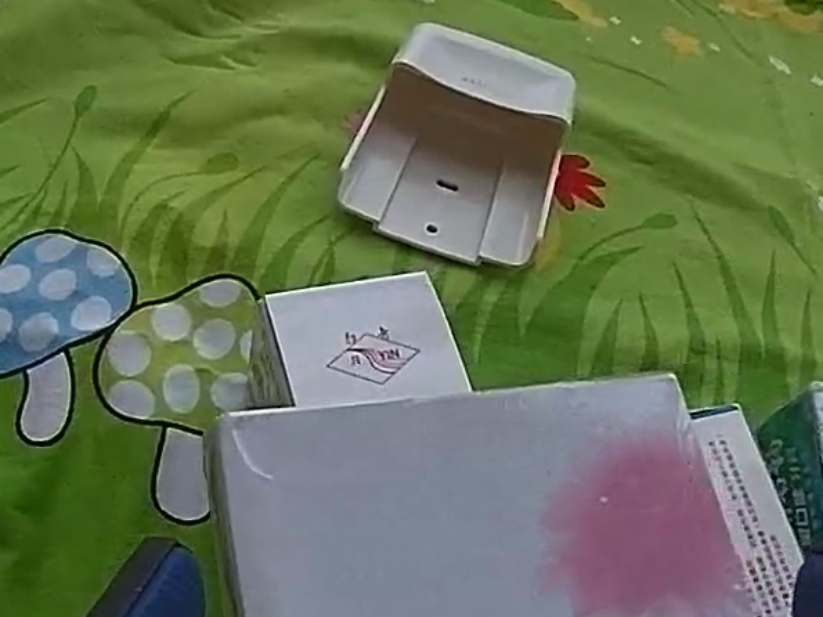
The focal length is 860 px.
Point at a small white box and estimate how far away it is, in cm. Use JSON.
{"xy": [374, 336], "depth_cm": 18.7}
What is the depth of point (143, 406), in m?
0.20
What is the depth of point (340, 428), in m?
0.14
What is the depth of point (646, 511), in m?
0.15
